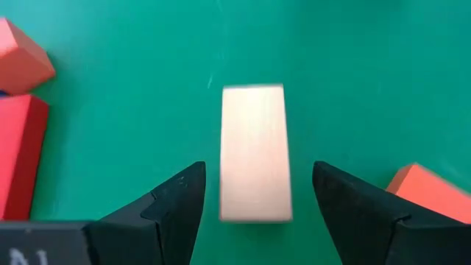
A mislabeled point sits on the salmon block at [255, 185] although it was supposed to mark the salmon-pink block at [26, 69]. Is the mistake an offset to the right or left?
right
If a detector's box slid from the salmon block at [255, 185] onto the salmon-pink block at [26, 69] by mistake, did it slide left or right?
left
